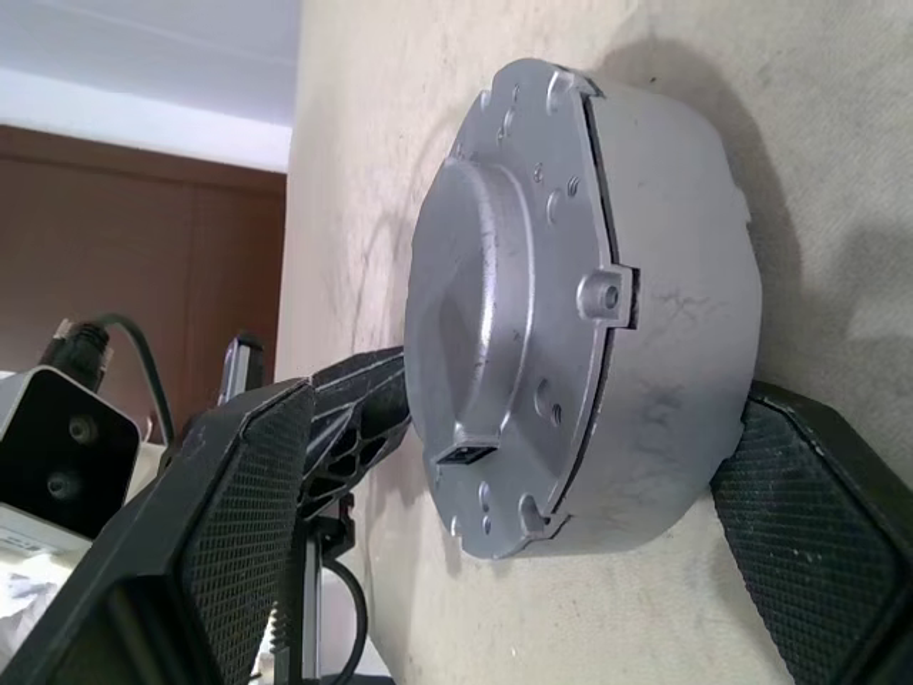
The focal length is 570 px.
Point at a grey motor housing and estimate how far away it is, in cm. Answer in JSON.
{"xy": [585, 303], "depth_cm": 7.6}
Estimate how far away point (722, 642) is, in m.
0.092
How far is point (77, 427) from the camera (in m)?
0.160
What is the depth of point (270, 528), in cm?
7.7
